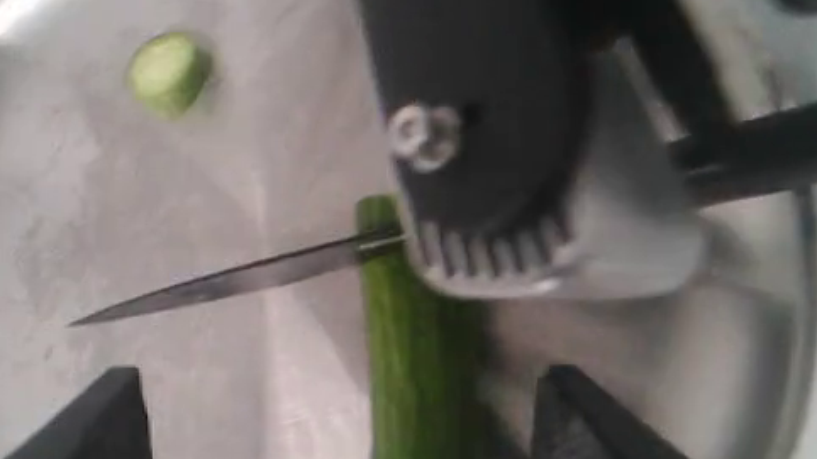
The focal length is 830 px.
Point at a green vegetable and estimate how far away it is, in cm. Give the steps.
Position in the image: (424, 334)
Edges: (373, 451), (478, 448)
Apparent size = √((478 - 373)² + (451 - 448)²) = 105 px
Actual size ≈ 2.3 cm
Depth = focal length × actual size / apparent size = 830 × 2.3 / 105 = 18.2 cm
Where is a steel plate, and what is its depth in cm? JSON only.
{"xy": [39, 200], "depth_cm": 26.8}
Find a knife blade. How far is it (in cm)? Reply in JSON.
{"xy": [295, 266], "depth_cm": 22.3}
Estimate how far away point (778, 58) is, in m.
0.19
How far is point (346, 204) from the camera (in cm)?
22.3
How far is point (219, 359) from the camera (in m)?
0.23
